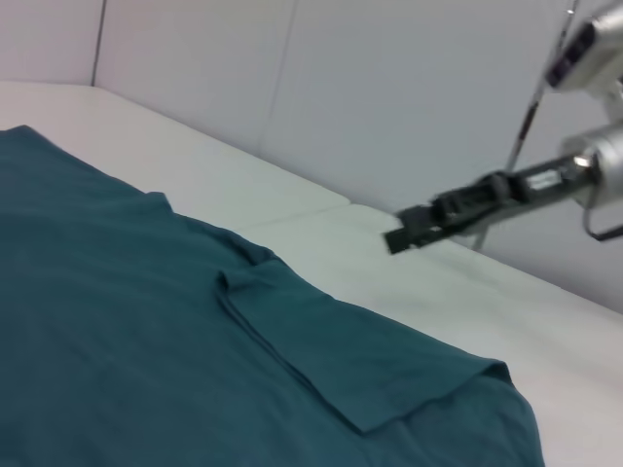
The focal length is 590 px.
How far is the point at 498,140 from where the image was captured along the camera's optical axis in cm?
80.3

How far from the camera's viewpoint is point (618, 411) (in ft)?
1.638

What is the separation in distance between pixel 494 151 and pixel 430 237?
1.152ft

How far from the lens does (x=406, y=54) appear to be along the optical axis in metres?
0.841

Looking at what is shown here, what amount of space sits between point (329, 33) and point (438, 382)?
619 millimetres

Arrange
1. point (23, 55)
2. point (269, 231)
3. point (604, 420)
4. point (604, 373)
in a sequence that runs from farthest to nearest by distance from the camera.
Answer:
point (23, 55)
point (269, 231)
point (604, 373)
point (604, 420)

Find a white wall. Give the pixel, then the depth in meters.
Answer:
(390, 88), 0.862 meters

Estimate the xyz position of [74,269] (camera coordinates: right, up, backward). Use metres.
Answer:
(-0.175, -0.024, -0.455)

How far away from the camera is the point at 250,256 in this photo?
0.554 metres

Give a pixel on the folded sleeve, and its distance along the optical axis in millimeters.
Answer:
(342,350), 448 millimeters

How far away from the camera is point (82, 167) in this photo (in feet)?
2.175

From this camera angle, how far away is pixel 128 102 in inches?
42.77

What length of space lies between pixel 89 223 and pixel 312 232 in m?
0.271

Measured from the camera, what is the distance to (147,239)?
53.5cm

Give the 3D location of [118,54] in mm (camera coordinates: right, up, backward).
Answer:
(-342, 336, -1097)

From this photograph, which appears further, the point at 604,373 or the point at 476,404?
the point at 604,373

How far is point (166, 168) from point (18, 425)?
522 mm

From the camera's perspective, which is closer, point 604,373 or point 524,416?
point 524,416

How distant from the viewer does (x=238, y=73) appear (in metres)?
0.986
